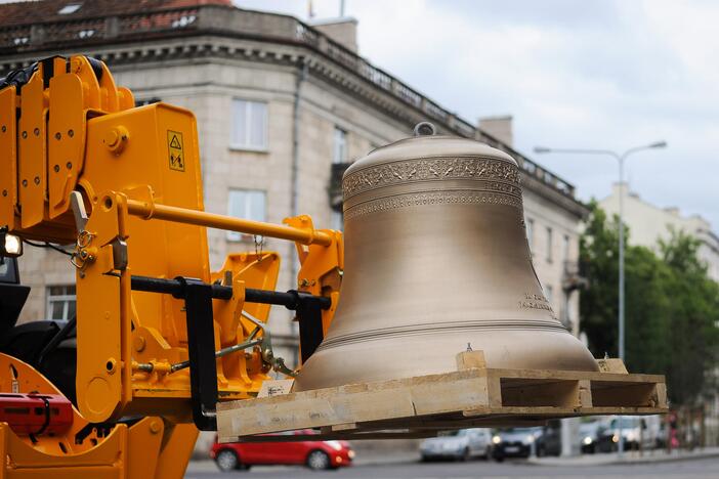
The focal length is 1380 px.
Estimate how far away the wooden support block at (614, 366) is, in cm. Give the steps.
Edge pixels: (595, 360), (628, 373)
Real size ~ 16.5 cm
Size in pixels = sqrt((628 - 595)**2 + (373 - 360)**2) = 35 px
Depth = focal length * real size / size in pixels = 1380 * 16.5 / 35 = 650.6 cm
